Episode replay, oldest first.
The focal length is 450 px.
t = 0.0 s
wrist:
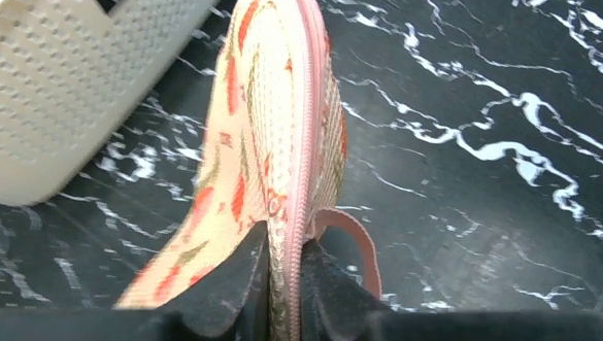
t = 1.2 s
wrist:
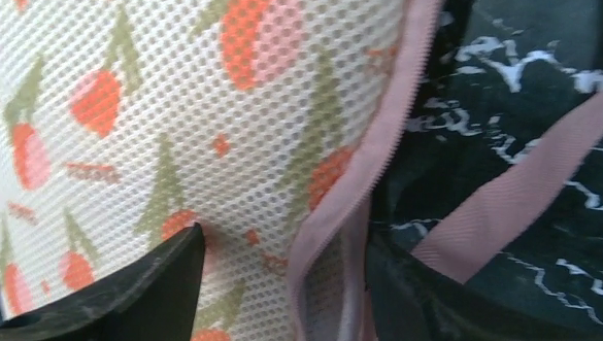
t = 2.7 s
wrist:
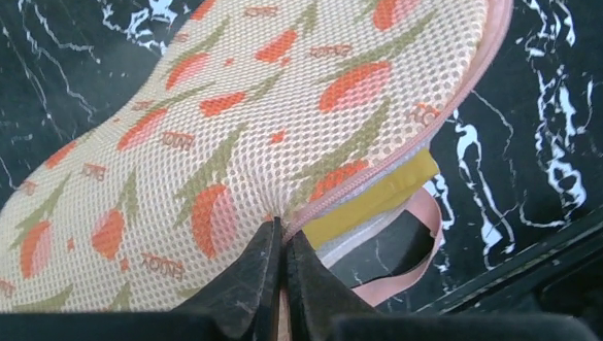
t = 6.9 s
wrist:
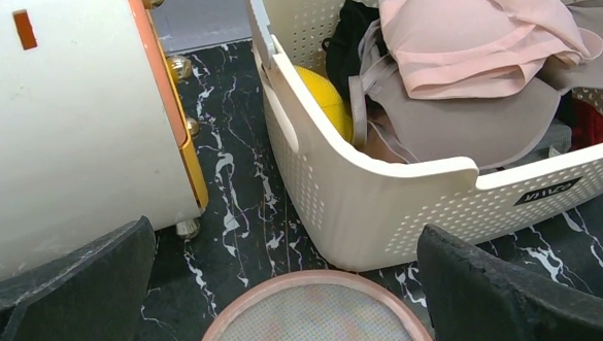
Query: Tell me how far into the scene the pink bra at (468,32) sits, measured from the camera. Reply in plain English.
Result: 0.364 m.
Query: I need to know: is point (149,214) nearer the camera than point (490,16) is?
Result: yes
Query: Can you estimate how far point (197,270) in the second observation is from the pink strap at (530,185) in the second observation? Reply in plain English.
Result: ~0.103 m
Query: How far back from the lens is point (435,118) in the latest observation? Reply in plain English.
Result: About 0.359 m.
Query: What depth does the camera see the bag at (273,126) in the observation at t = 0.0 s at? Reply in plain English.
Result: It's 0.120 m away.
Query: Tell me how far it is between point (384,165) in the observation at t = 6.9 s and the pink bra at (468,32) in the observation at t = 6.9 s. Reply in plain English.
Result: Straight line: 0.182 m.
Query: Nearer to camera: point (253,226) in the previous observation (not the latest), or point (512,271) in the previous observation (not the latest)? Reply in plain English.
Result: That would be point (253,226) in the previous observation (not the latest).
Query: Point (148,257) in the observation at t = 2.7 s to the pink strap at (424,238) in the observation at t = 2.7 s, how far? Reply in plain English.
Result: They're about 0.223 m apart.
